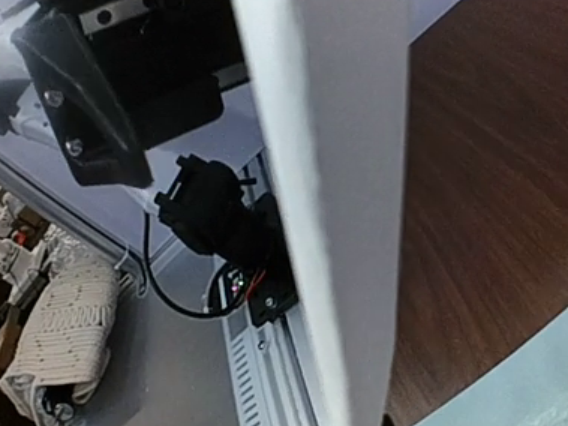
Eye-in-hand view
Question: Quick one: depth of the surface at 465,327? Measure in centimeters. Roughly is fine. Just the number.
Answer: 36

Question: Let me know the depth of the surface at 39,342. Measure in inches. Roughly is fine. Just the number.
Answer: 30

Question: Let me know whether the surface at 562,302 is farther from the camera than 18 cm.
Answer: Yes

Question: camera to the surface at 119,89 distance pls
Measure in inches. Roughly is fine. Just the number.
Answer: 8

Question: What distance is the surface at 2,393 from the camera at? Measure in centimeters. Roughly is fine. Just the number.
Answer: 264

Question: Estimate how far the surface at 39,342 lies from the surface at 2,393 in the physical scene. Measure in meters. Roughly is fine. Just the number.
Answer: 2.47

